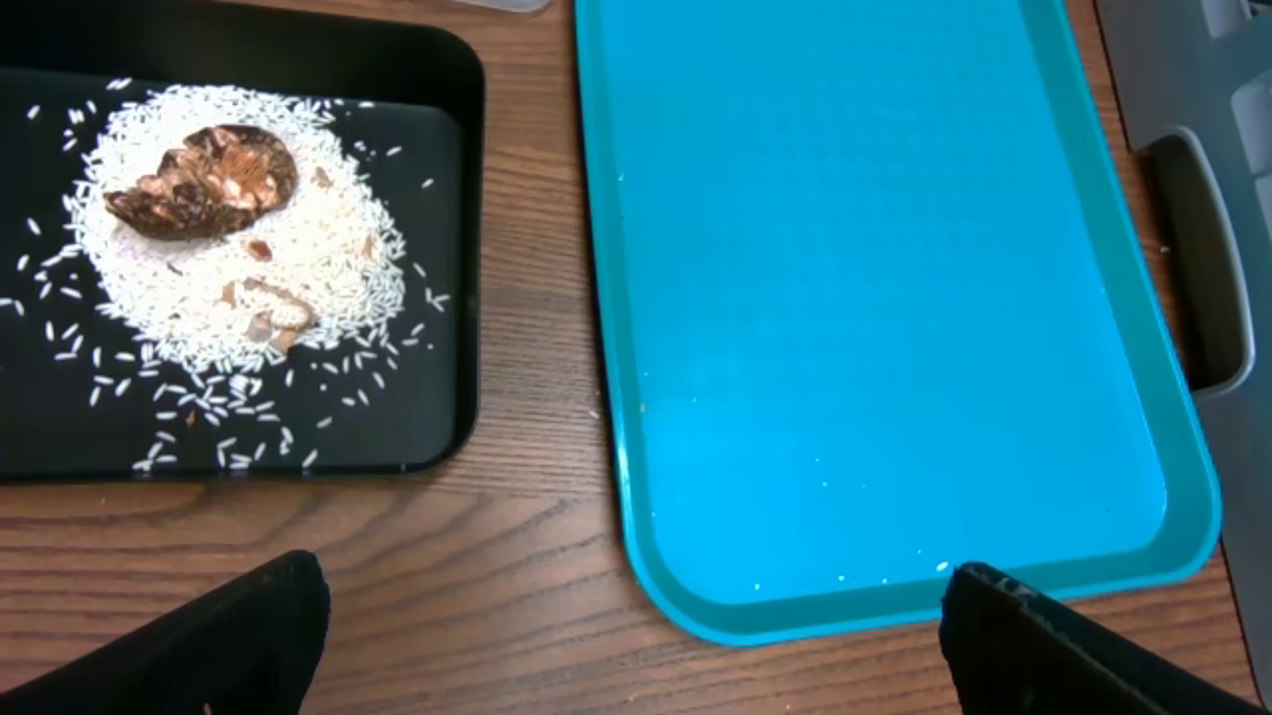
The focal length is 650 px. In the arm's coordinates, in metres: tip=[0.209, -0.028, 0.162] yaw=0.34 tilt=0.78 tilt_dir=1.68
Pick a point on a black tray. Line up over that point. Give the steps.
Black tray: pixel (72, 42)
Where the gripper would land: (539, 567)
Gap right in the image ~ -0.196 m
Gap up in the image ~ 0.198 m
Image right, in the arm's axes = (cos(yaw), sin(yaw)) = (cos(0.34), sin(0.34)) = (0.943, 0.333)
Image up, in the arm's axes = (-sin(yaw), cos(yaw)) = (-0.333, 0.943)
Move = gap right * image right + gap up * image up = -0.196 * (0.943, 0.333) + 0.198 * (-0.333, 0.943) = (-0.251, 0.121) m
Goal = tip + move = (0.209, -0.028) + (-0.251, 0.121) = (-0.042, 0.093) m
Distance to move = sqrt((-0.251)**2 + 0.121**2) = 0.279 m
Already lined up (within 0.02 m)? 0.279 >= 0.02, so no
